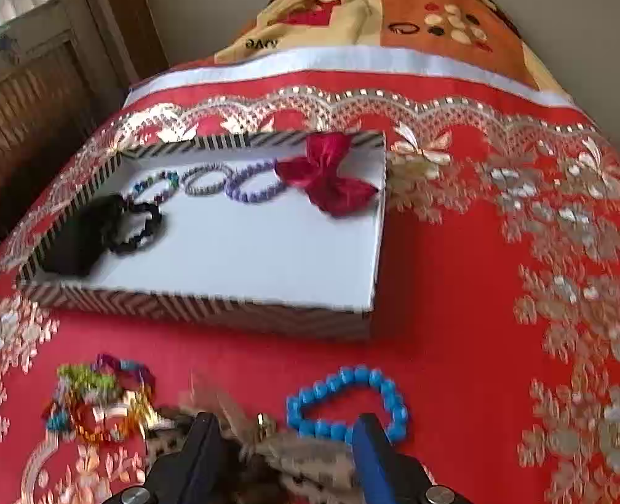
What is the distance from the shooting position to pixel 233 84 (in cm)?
51.6

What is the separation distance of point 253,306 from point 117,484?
14.7 centimetres

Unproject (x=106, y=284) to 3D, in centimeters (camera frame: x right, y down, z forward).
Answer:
(-18.5, 2.3, 31.1)

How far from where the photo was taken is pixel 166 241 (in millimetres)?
340

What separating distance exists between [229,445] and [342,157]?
0.905 feet

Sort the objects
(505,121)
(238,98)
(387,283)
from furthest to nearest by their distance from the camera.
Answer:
(238,98) → (505,121) → (387,283)

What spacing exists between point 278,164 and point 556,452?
329 mm

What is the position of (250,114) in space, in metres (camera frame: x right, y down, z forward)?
(-0.073, -0.183, 0.470)

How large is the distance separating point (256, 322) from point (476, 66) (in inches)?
18.03

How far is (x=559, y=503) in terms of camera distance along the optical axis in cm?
14.8

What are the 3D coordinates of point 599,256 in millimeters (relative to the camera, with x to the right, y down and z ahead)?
(267, -11, 277)

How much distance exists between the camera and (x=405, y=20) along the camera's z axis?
53.8cm

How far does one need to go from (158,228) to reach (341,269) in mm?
190

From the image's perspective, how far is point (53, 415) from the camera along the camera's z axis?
0.695 ft

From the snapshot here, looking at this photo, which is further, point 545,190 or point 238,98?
point 238,98

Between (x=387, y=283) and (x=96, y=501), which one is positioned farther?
(x=387, y=283)

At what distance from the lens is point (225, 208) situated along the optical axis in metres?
0.361

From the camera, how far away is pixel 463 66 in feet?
1.466

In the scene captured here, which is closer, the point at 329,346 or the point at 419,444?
the point at 419,444

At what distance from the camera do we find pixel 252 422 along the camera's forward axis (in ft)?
0.640

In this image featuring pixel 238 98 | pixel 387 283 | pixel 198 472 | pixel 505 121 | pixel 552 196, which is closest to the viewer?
pixel 198 472

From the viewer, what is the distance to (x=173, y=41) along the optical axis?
0.820m

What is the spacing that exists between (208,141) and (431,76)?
296mm
